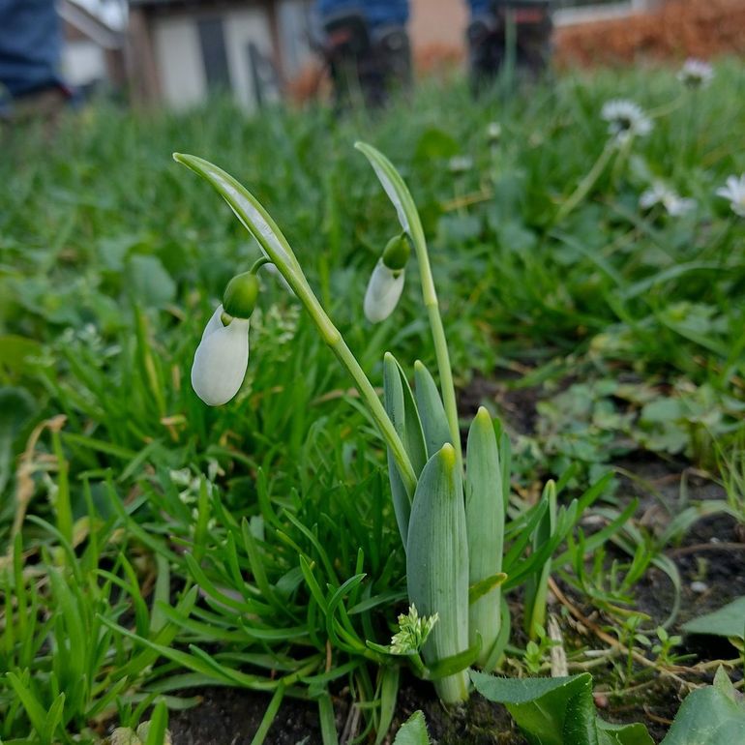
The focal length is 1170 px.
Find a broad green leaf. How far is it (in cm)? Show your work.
Location: (441, 564)
Edges: (435, 454), (447, 701)
Apparent span = √((447 − 435)² + (701 − 454)²) = 247 px
Physical span ≈ 5.0 cm
Depth = focal length × physical span ÷ apparent span = 1170 × 5.0 ÷ 247 = 23.7 cm
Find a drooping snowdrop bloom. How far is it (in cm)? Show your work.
Location: (225, 343)
Edges: (208, 404), (247, 272)
Apparent span = √((247 − 208)² + (404 − 272)²) = 138 px
Physical span ≈ 2.6 cm
Depth = focal length × physical span ÷ apparent span = 1170 × 2.6 ÷ 138 = 22.0 cm
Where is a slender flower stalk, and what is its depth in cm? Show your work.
Location: (304, 295)
Edges: (193, 156), (414, 487)
Apparent span = √((414 − 193)² + (487 − 156)²) = 398 px
Physical span ≈ 7.4 cm
Depth = focal length × physical span ÷ apparent span = 1170 × 7.4 ÷ 398 = 21.8 cm
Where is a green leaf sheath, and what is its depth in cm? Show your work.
Location: (483, 528)
Edges: (483, 408), (485, 662)
Apparent span = √((485 − 483)² + (662 − 408)²) = 254 px
Physical span ≈ 5.3 cm
Depth = focal length × physical span ÷ apparent span = 1170 × 5.3 ÷ 254 = 24.4 cm
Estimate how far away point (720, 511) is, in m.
0.31
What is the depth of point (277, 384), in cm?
33.9
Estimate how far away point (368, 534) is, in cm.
26.4
